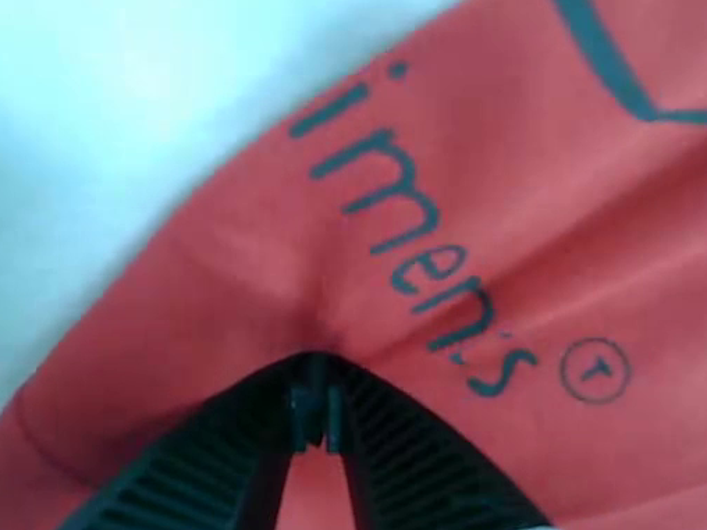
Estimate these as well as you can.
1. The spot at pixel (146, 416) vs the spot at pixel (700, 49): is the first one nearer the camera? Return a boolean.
False
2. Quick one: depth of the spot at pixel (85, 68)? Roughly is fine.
11 cm
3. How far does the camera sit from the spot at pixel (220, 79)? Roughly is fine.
11 cm
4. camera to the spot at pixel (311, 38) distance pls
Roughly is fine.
11 cm
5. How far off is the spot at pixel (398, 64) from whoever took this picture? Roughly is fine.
11 cm
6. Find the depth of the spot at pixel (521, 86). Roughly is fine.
11 cm
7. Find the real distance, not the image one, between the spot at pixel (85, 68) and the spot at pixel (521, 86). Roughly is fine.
7 cm
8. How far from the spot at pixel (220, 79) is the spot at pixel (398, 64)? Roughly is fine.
3 cm
